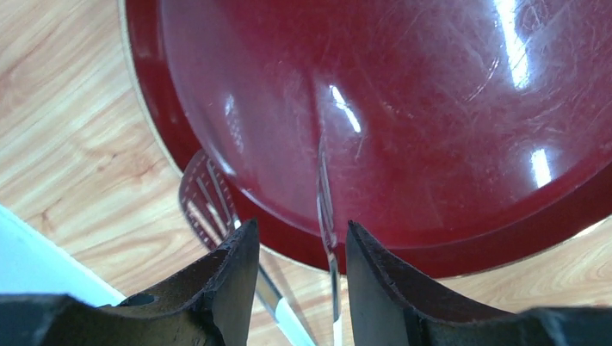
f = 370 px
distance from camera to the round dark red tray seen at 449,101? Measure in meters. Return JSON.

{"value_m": 0.211}

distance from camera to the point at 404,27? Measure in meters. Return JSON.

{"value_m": 0.190}

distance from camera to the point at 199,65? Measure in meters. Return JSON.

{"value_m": 0.202}

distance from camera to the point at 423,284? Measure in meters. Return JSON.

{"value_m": 0.086}

